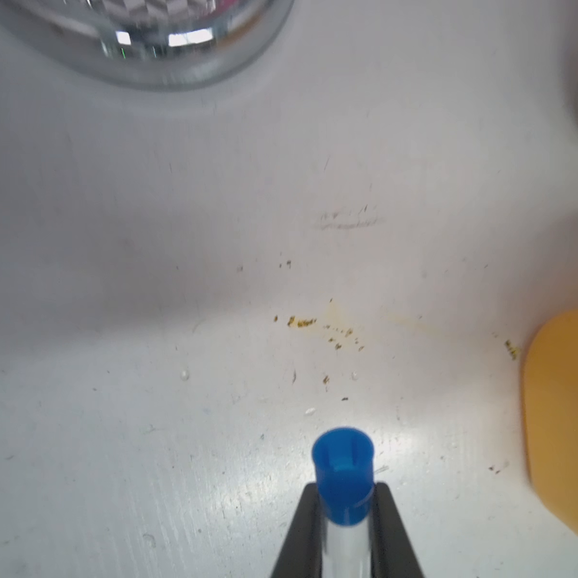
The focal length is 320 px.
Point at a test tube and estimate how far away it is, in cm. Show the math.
Pixel: (343, 448)
Edge pixels: (320, 502), (371, 502)
Size in the image = 371 - 320 = 51 px
Physical size ≈ 1.3 cm
Distance from the camera = focal length · physical size / size in the image = 320 · 1.3 / 51 = 8.2 cm
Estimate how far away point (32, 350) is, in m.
0.138
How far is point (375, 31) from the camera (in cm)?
17.2
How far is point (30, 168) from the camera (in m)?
0.132
